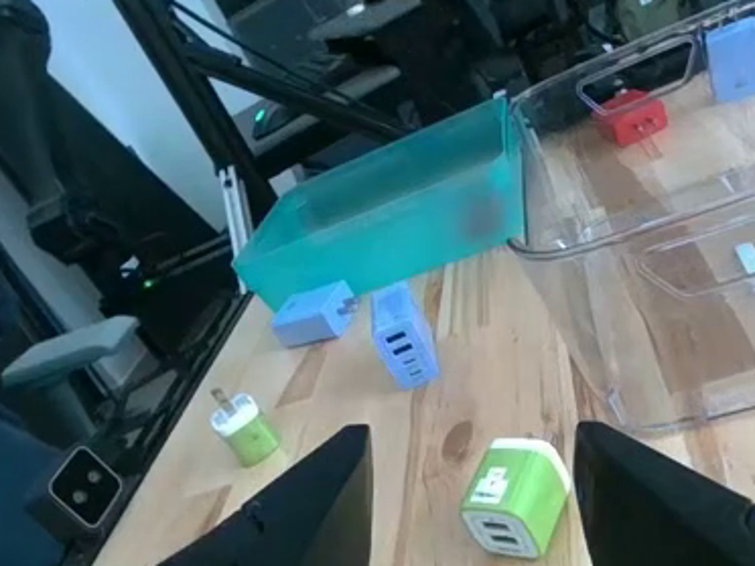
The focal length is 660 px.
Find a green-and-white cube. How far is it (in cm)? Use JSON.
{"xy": [516, 498], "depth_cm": 26.0}
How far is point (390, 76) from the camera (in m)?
1.207
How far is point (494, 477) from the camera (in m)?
0.272
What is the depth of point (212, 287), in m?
0.865
